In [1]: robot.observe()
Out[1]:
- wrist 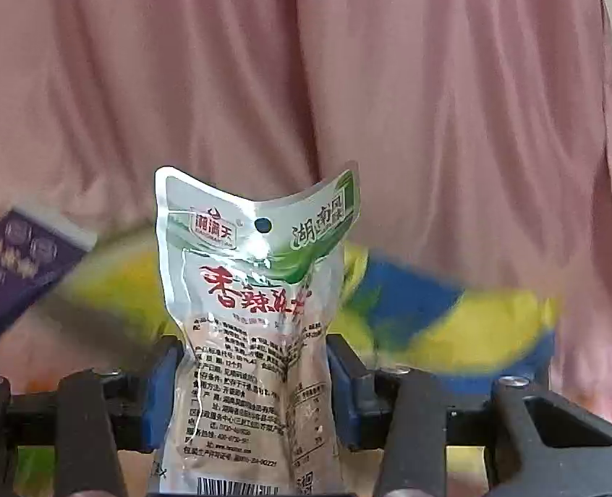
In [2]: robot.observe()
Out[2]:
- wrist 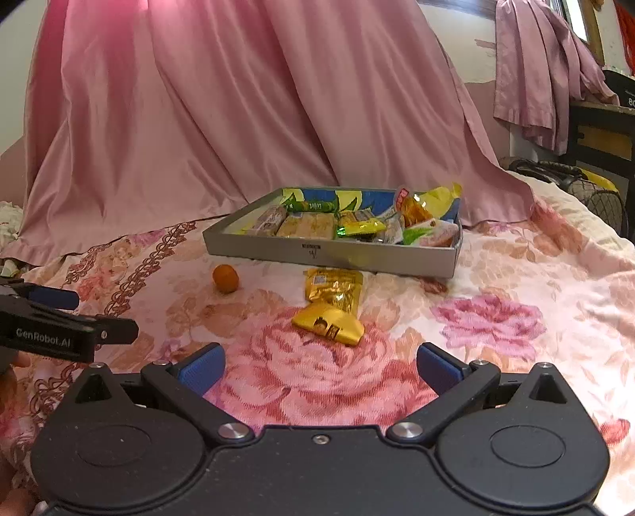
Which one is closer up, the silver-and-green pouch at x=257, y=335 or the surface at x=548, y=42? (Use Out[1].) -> the silver-and-green pouch at x=257, y=335
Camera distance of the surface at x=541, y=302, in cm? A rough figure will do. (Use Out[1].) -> 43 cm
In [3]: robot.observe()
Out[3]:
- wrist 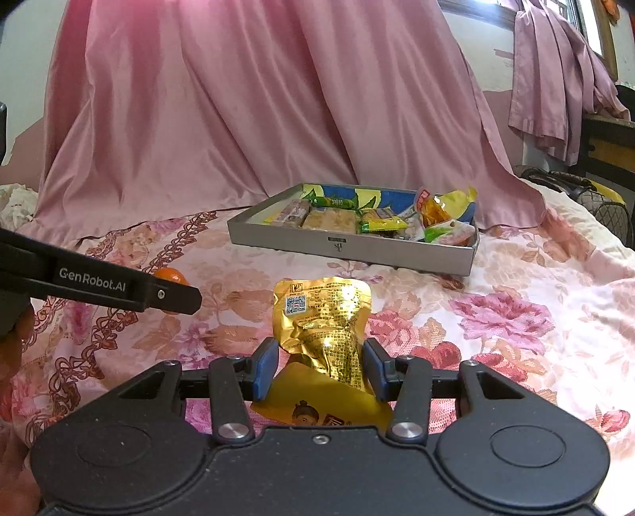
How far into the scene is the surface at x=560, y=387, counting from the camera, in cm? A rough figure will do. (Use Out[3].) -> 17 cm
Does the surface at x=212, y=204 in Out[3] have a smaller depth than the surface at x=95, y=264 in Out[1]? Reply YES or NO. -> NO
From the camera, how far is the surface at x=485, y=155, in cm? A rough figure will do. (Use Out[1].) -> 51 cm
